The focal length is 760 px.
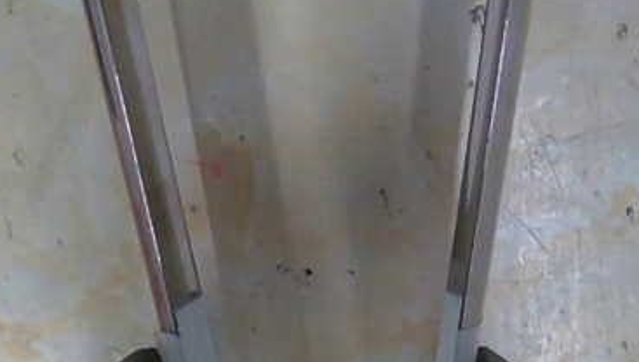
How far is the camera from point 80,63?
0.143 m

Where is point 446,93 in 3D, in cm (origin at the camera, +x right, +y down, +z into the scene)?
(2.4, -1.6, 14.2)

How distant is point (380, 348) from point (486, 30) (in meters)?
0.064

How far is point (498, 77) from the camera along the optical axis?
14.2 cm

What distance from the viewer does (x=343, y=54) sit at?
142 mm

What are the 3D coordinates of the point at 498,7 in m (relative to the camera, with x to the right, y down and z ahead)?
(0.033, -0.031, 0.140)

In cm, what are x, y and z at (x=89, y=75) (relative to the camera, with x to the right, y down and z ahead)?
(-4.3, -1.9, 14.3)

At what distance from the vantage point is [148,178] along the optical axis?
145 millimetres

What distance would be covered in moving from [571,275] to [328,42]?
65 millimetres

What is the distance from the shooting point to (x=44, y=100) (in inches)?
5.66

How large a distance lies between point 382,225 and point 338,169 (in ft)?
0.045

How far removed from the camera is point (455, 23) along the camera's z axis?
0.461 ft

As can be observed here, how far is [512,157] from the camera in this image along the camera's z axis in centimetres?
14.3

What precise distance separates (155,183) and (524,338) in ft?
0.258

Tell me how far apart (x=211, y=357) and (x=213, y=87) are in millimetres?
53

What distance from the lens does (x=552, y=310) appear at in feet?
0.481

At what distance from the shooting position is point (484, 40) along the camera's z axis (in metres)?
0.141

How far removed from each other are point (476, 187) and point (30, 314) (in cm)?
9.1
